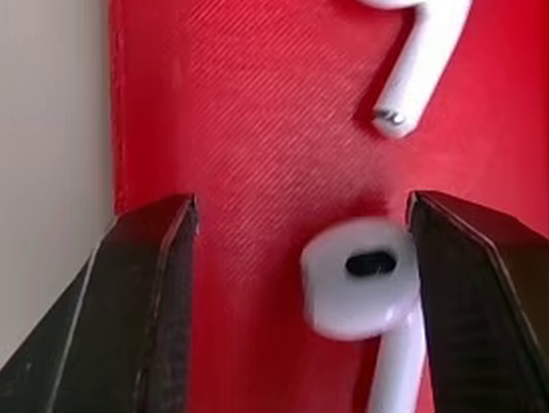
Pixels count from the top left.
Compute the depth of the red tray at (217, 7) in camera coordinates. Use inches. A rough figure will do.
Answer: 5 inches.
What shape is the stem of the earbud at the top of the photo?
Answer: It is a long, thin cylinder with a rounded end.
So how far away from us is point (131, 235) in this picture in inches? A rough figure will do.
Answer: 3 inches.
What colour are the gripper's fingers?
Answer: Black or very dark
What's the distance to point (535, 181) from the camera position in inches? A rough figure will do.
Answer: 5 inches.
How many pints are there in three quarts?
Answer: There are six pints in three quarts.
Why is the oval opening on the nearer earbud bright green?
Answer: The oval opening on the nearer earbud is actually black, not green.
